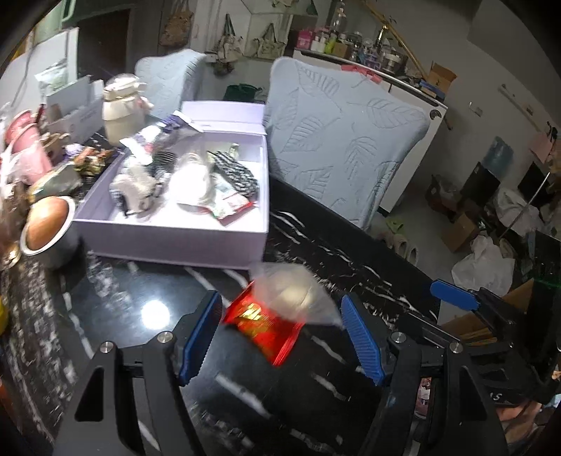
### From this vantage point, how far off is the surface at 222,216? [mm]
257 mm

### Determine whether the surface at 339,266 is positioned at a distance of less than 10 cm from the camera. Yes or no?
no

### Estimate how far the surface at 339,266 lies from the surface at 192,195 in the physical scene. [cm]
20.3 cm

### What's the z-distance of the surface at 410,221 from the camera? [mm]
1635 mm

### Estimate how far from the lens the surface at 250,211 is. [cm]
28.2 cm

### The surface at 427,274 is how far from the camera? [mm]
1282 mm

